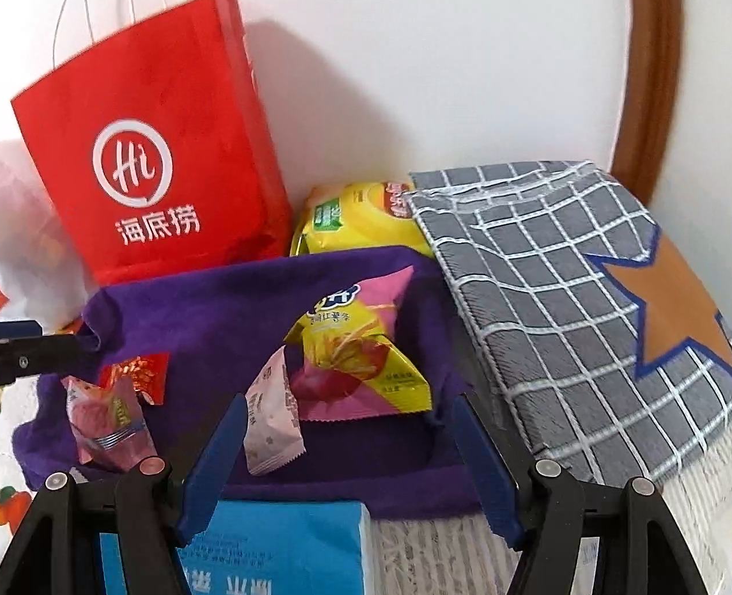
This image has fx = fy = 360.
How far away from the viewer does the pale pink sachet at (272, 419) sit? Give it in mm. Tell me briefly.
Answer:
Estimated at 190 millimetres.
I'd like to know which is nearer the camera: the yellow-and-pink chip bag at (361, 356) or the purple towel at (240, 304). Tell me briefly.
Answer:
Looks like the yellow-and-pink chip bag.
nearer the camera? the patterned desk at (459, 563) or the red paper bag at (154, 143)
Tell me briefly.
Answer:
Going with the patterned desk.
